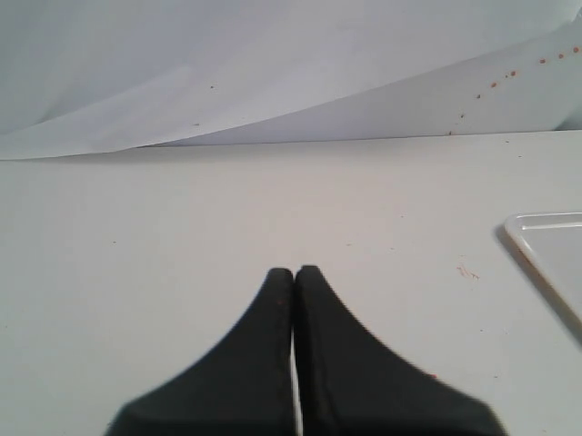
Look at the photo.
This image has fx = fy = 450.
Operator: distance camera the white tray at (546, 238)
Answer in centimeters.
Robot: 44.8 cm
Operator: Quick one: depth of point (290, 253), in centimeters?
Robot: 44.8 cm
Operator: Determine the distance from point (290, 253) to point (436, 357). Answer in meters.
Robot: 0.169 m
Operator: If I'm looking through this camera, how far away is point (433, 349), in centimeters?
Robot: 33.8 cm
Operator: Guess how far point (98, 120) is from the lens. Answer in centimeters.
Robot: 65.2 cm
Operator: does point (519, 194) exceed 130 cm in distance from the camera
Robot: no
